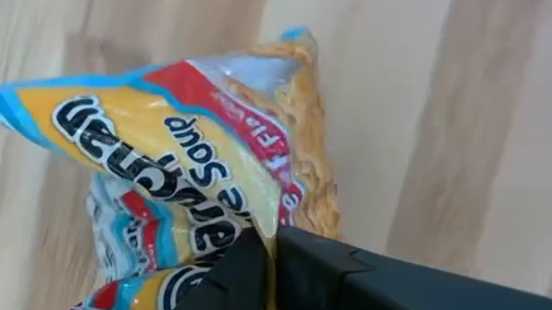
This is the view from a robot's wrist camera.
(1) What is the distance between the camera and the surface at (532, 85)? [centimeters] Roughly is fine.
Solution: 22 centimeters
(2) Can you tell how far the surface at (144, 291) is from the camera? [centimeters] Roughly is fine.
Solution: 10 centimeters
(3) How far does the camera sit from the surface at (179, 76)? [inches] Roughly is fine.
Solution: 5 inches
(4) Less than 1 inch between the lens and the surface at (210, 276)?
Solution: Nope
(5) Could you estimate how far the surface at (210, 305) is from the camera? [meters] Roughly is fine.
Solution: 0.06 meters
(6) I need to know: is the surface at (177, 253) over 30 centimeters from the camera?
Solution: Nope
